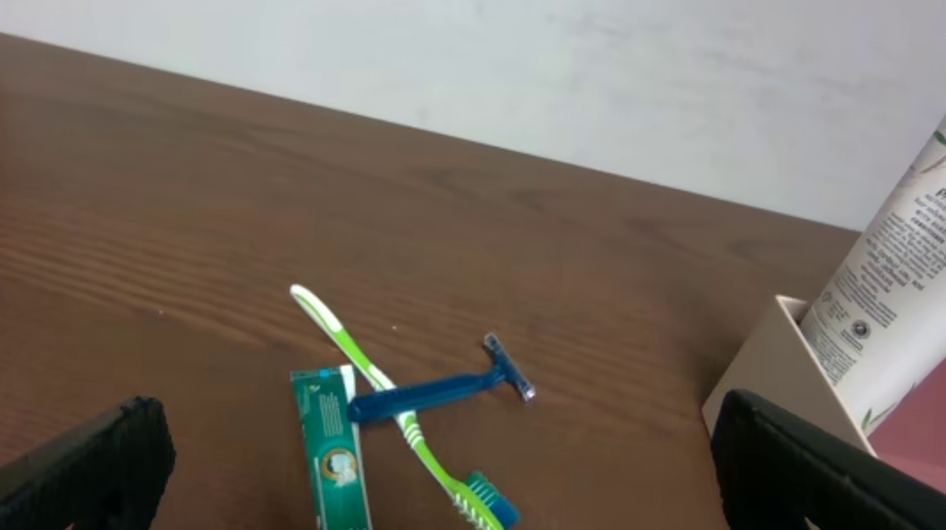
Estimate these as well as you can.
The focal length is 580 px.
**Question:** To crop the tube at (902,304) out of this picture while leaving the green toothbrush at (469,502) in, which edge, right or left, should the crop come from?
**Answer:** right

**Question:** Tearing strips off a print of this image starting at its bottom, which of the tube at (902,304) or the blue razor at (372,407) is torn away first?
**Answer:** the blue razor

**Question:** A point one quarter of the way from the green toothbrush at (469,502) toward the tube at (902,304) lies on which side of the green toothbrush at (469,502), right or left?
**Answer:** right

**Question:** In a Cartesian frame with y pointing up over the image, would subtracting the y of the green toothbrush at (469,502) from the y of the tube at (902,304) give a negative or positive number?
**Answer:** positive

